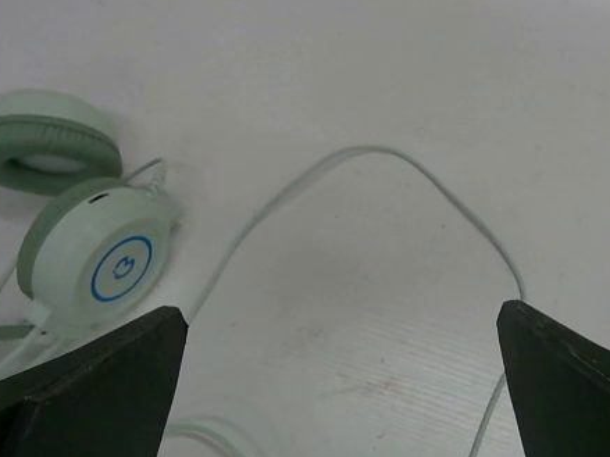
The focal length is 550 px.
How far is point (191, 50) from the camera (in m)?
0.509
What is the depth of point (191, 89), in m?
0.491
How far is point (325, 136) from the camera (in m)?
0.473
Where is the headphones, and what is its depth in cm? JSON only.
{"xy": [93, 253], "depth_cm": 33.4}
